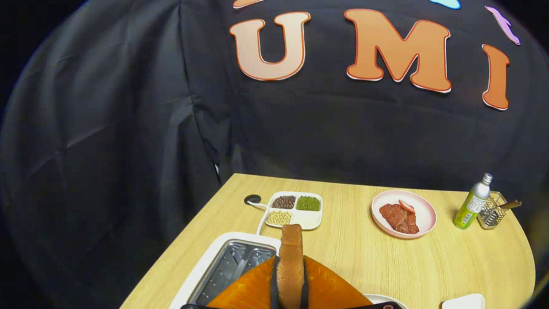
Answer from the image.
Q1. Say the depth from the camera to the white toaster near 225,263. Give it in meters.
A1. approx. 0.244 m

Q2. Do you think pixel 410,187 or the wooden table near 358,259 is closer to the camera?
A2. the wooden table near 358,259

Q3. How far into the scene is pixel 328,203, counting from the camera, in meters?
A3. approx. 0.576 m

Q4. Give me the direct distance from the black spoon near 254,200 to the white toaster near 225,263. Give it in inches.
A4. approx. 14.4 in

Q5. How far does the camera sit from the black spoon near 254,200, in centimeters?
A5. approx. 60.9 cm

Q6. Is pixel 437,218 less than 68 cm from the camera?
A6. yes

